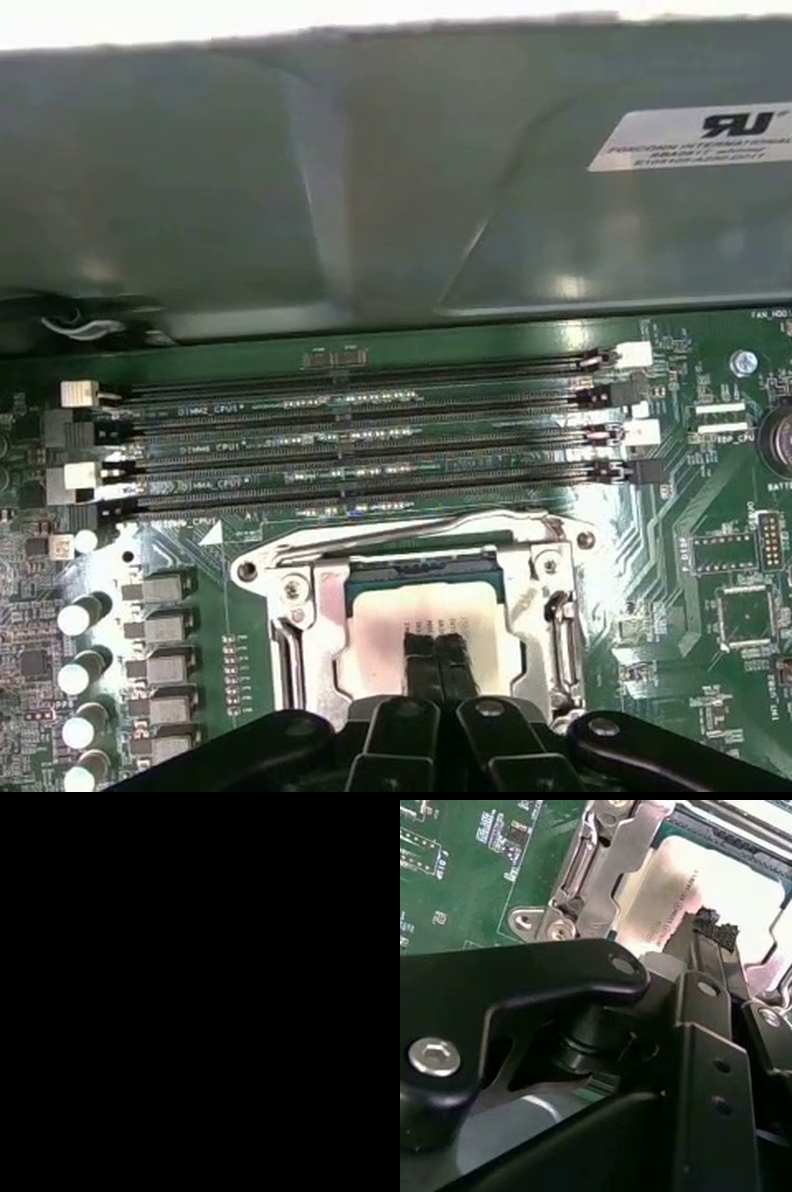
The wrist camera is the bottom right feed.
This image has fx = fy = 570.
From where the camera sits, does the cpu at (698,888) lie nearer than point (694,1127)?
No
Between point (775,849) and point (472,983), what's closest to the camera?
Point (472,983)
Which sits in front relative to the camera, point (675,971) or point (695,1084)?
Point (695,1084)
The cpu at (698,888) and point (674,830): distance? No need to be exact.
2 cm
